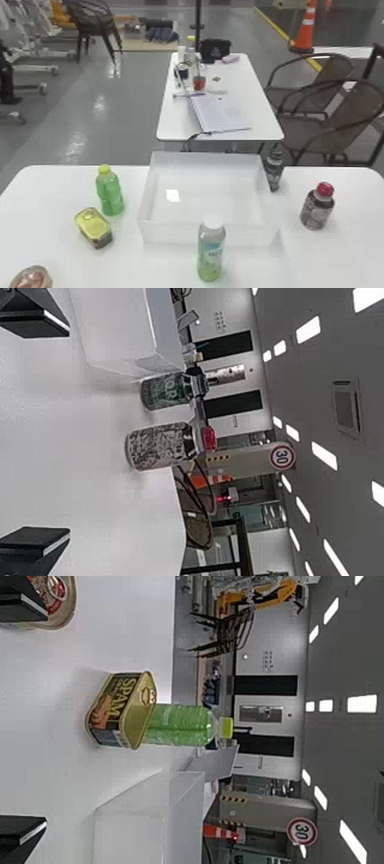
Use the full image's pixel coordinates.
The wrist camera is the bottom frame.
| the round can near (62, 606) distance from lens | 0.2 meters |
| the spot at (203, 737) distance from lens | 0.4 meters |
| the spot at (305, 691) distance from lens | 7.6 meters |
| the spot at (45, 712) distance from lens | 0.2 meters |
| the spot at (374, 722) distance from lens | 4.0 meters |
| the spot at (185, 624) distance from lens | 3.7 meters |
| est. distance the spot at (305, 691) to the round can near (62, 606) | 8.1 meters |
